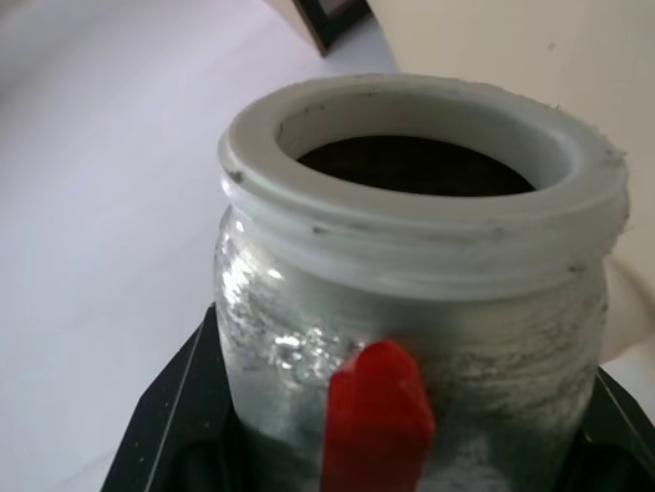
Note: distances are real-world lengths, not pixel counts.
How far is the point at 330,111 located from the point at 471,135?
0.02 m

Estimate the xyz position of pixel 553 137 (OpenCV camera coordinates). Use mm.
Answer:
(28, -14, 60)

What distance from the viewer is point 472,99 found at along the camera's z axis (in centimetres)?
6.4

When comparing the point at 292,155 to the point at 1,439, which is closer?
the point at 292,155

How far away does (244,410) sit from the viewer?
0.06 metres

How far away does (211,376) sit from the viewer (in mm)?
65

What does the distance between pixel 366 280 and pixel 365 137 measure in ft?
0.08

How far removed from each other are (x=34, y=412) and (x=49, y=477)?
110mm

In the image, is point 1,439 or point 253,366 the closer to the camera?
point 253,366

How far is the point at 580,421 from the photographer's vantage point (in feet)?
0.20

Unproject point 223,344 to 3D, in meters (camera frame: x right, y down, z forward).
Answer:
(-0.013, 0.013, 0.063)

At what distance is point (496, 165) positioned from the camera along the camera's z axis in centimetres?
6.7

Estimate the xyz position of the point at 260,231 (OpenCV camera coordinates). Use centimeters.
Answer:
(-0.7, -0.2, 5.4)

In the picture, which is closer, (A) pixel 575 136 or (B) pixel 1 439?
(A) pixel 575 136

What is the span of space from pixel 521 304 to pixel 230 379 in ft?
0.12

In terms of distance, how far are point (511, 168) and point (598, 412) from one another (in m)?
0.04

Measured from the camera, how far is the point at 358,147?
0.07 m

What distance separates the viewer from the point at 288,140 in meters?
0.06

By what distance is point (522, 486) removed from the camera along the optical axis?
59 mm

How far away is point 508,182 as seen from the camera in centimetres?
6.7
